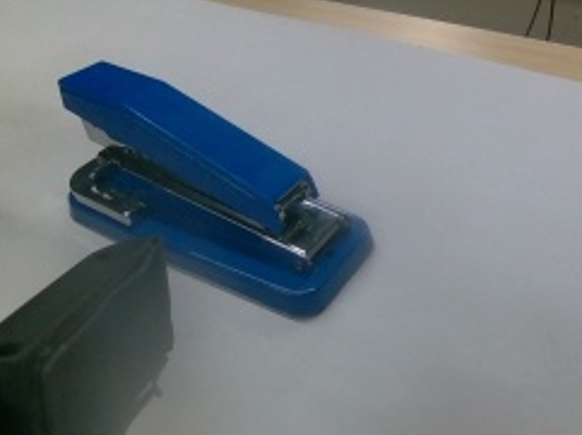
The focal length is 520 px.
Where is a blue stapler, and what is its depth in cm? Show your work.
Position in the image: (186, 181)
Edge pixels: (172, 261), (233, 125)
Span in pixels = sqrt((233 - 172)**2 + (261 - 125)**2) = 149 px
Real span ~ 5.7 cm
Depth = focal length * real span / span in pixels = 520 * 5.7 / 149 = 19.9 cm
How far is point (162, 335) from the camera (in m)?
0.083
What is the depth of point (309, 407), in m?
0.159
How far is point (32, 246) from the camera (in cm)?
21.8
